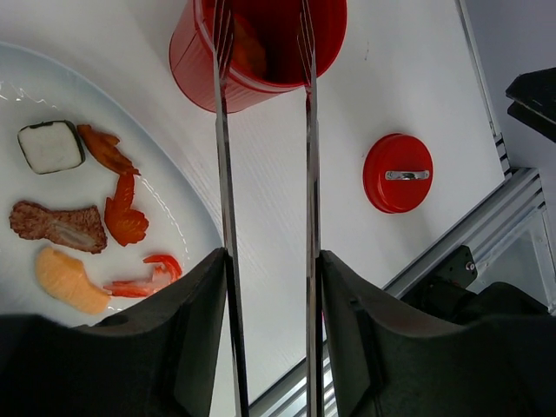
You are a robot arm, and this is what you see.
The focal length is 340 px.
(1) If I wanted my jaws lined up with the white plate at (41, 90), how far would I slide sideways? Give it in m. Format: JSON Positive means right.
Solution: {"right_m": -0.20}
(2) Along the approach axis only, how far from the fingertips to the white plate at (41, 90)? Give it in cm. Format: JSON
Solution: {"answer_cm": 18}
